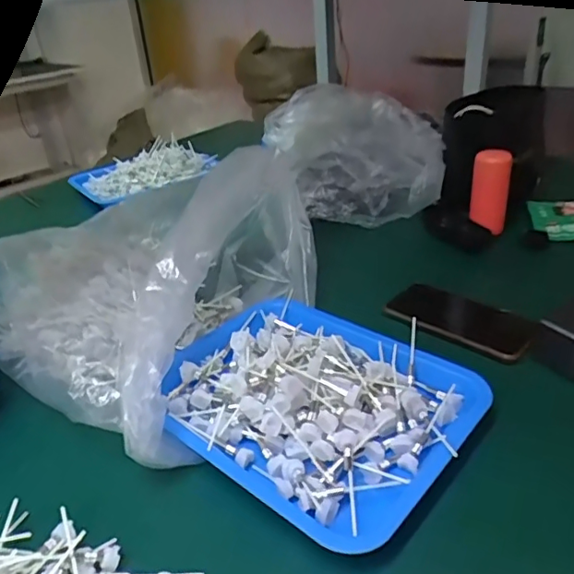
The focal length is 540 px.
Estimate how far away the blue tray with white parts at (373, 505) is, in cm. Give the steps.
Edges: (177, 351), (405, 520)
Actual size ≈ 26.2 cm
Size in the image = √((405 − 177)² + (520 − 351)²) = 284 px
Distance = focal length × actual size / size in the image = 540 × 26.2 / 284 = 49.8 cm
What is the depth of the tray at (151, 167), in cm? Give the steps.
Edges: (86, 198), (215, 155)
Actual size ≈ 27.7 cm
Size in the image = √((215 − 86)² + (198 − 155)²) = 136 px
Distance = focal length × actual size / size in the image = 540 × 27.7 / 136 = 110.0 cm
